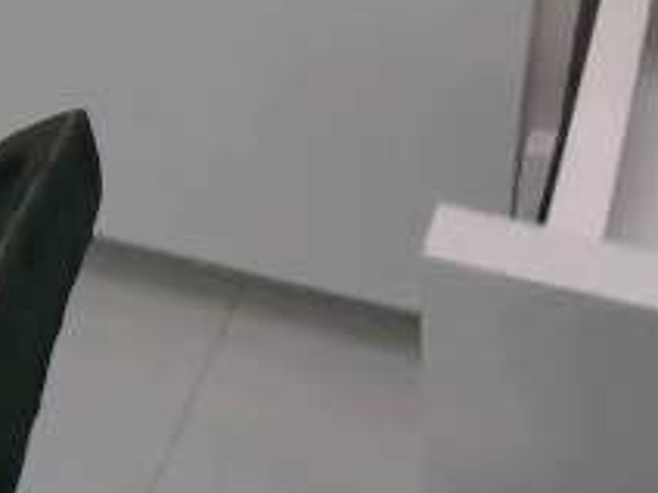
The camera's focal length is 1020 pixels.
Input: Need depth of the spot at pixel column 653, row 317 from the camera. (in millimetres) Roughly is fine. Answer in JSON.
Output: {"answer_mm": 244}
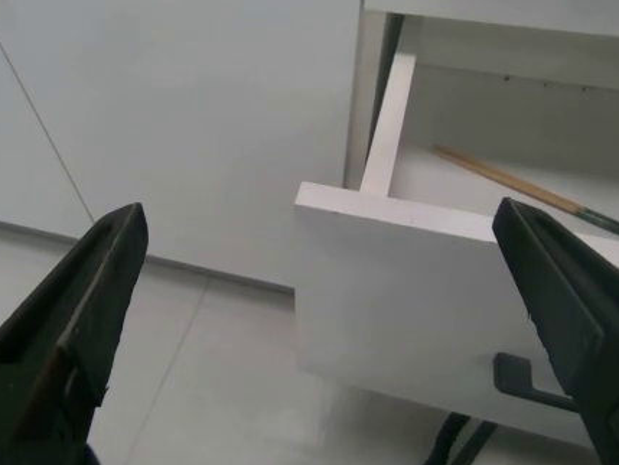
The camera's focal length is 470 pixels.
Input: Need depth of the chopsticks seen at column 544, row 197 from the camera. (in millimetres) Roughly is fine. Answer in JSON.
Output: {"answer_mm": 448}
